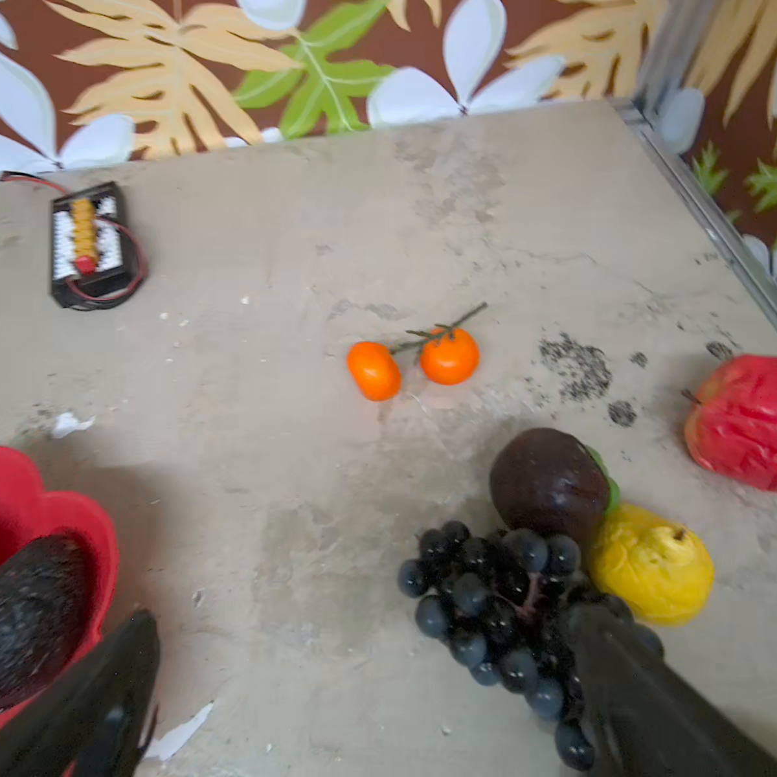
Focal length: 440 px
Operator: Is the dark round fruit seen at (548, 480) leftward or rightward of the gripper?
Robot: right
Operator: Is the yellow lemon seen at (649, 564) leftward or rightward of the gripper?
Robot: right
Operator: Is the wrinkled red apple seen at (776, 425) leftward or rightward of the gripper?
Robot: right
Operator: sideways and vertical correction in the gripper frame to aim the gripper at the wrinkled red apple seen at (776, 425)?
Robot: 223 mm to the right, 34 mm down
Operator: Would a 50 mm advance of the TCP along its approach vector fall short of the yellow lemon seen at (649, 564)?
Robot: yes
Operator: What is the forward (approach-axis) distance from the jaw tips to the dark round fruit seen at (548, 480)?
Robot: roughly 118 mm
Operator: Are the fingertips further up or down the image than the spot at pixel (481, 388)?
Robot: down
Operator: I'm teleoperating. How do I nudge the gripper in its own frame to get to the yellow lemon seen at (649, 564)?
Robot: 141 mm to the right, 80 mm down, 90 mm forward
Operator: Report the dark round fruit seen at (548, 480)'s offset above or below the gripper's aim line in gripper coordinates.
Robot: 54 mm down
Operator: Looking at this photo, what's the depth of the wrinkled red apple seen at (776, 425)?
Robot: roughly 233 mm
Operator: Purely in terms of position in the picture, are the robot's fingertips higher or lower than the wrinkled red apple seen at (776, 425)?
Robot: lower
